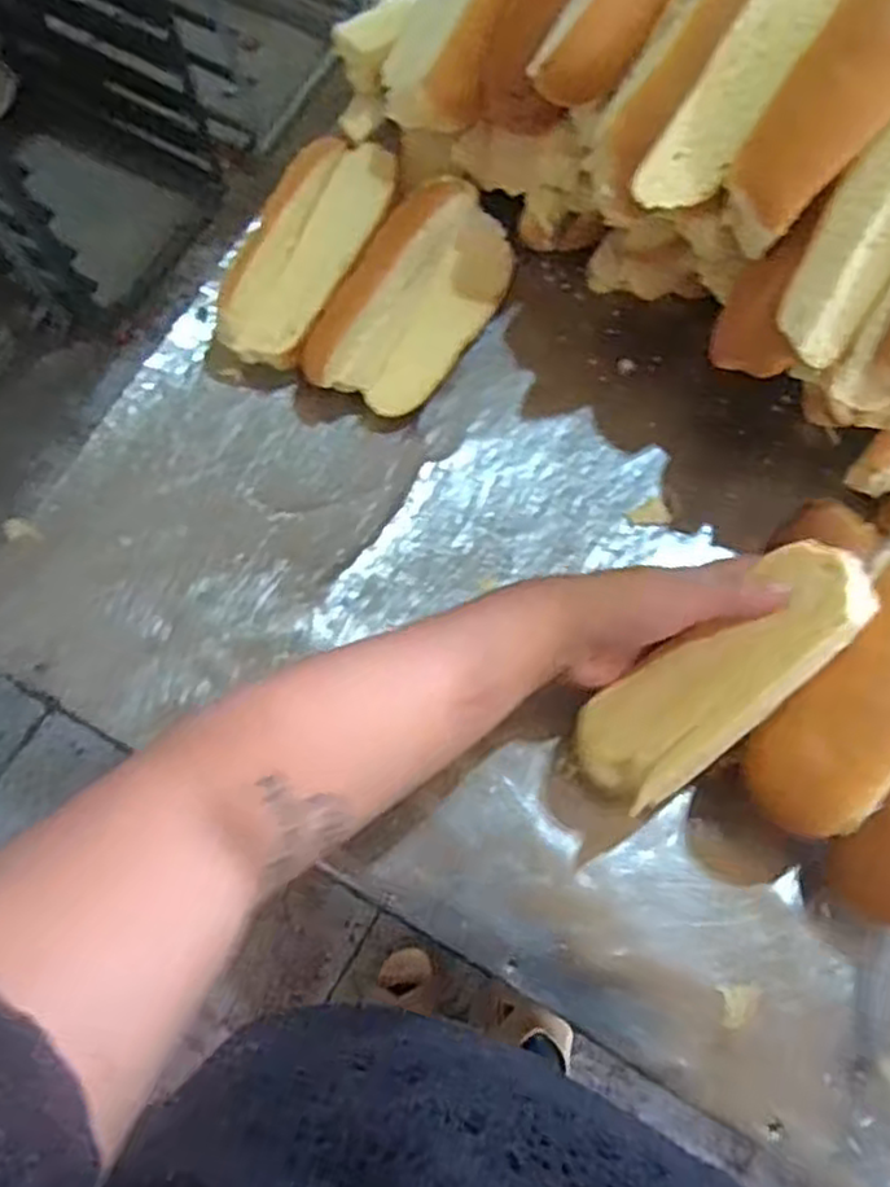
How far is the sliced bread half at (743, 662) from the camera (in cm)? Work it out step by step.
Opposite edges: (591, 782), (860, 560)
Actual size ≈ 16.9 cm
Apparent size = √((860 − 591)² + (782 − 560)²) = 349 px
Focal length ≈ 880 px
Distance = focal length × actual size ÷ apparent size = 880 × 16.9 ÷ 349 = 42.6 cm
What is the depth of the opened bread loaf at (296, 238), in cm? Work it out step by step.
Opposite edges: (373, 141), (237, 358)
Actual size ≈ 16.3 cm
Apparent size = √((373 − 237)² + (358 − 141)²) = 256 px
Distance = focal length × actual size ÷ apparent size = 880 × 16.3 ÷ 256 = 56.0 cm
